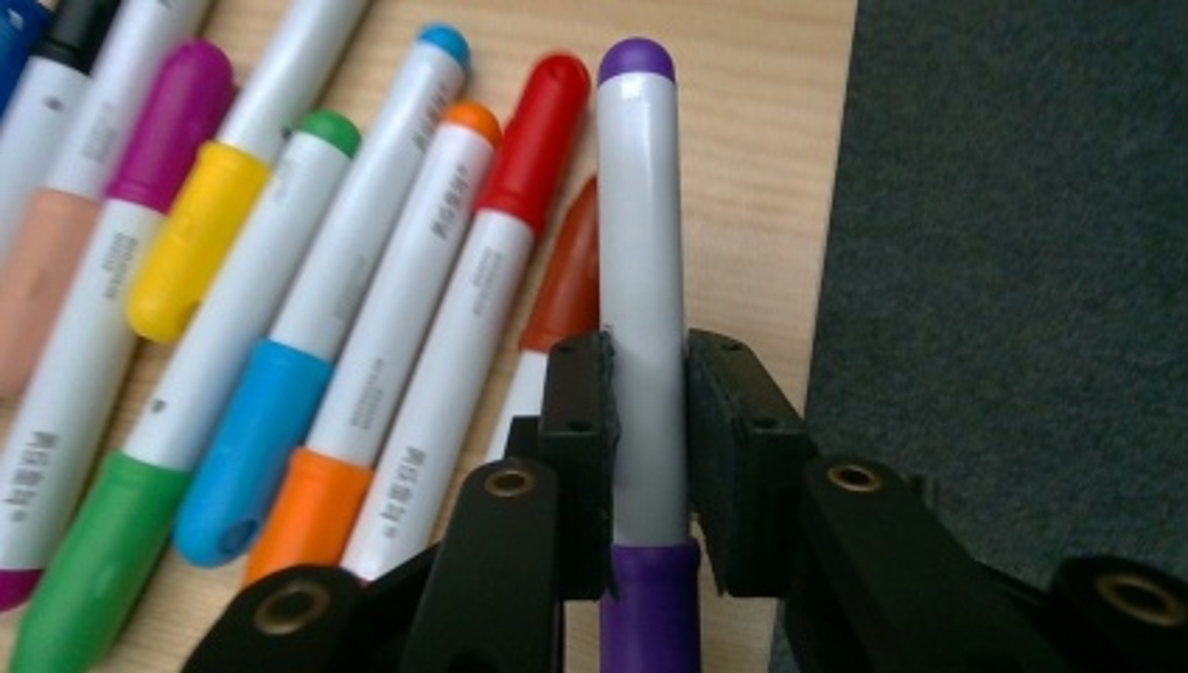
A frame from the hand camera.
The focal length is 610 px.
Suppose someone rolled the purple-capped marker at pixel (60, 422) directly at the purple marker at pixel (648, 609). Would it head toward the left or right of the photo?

right

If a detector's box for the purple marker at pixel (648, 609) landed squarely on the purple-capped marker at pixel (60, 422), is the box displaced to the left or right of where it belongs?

left

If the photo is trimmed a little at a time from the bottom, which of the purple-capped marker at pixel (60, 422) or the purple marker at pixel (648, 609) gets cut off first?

the purple marker

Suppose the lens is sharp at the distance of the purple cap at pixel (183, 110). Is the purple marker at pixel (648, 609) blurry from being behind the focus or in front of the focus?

in front of the focus

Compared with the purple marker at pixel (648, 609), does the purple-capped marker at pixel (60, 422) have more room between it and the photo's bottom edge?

yes

